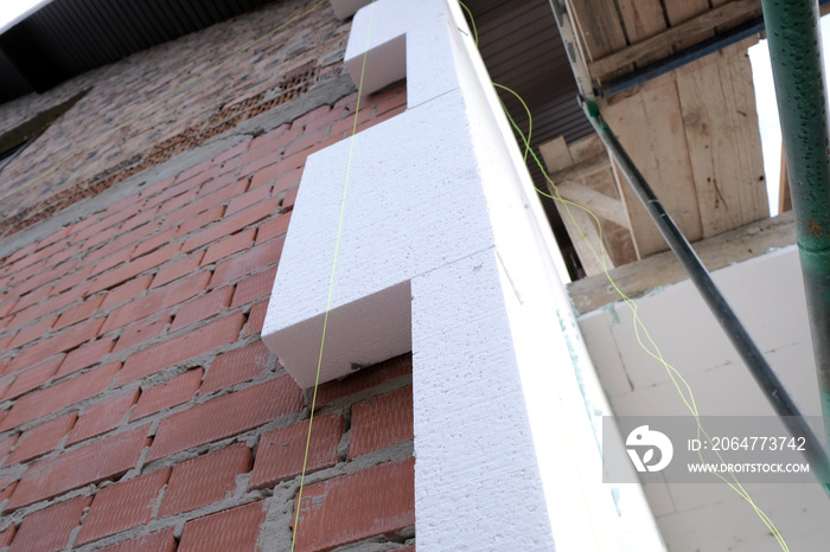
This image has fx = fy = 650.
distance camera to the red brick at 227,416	88 centimetres.
